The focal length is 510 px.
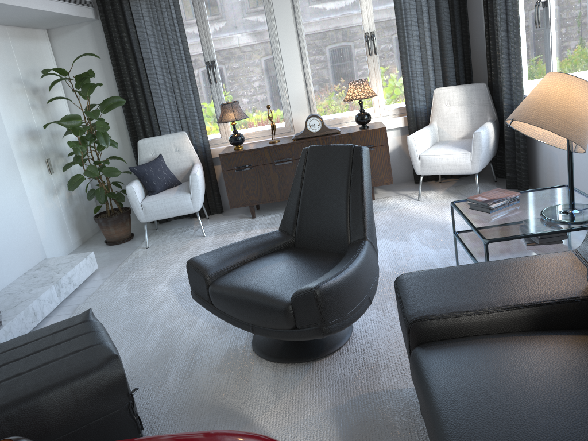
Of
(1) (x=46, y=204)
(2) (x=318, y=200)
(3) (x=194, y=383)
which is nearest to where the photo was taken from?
(3) (x=194, y=383)

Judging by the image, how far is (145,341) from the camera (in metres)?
2.60

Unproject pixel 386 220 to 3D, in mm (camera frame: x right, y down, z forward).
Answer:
(683, 153, 3770)

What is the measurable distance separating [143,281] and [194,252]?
49 centimetres

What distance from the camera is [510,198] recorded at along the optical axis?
2416mm

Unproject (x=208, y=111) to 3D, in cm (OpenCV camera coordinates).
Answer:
(-79, -82, 467)

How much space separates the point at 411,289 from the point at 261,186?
268cm

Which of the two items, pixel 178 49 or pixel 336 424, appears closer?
pixel 336 424

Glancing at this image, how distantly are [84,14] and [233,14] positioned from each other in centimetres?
123

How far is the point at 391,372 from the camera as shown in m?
2.01

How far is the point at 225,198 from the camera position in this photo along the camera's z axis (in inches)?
191

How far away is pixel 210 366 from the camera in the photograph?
2.27 metres

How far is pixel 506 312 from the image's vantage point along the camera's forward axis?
61.7 inches

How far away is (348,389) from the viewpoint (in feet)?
6.41

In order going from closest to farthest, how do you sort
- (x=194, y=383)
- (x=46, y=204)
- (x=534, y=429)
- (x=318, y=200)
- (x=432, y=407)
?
(x=534, y=429) < (x=432, y=407) < (x=194, y=383) < (x=318, y=200) < (x=46, y=204)

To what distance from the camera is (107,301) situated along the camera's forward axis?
3.17 m

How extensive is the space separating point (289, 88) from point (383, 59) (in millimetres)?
868

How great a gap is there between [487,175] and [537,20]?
4.56 feet

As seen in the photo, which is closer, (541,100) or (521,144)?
(541,100)

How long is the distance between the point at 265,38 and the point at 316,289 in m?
3.17

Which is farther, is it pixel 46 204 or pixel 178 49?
pixel 178 49

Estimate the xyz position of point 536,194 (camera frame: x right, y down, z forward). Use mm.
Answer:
(1193, -25, 2503)

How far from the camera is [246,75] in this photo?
456cm
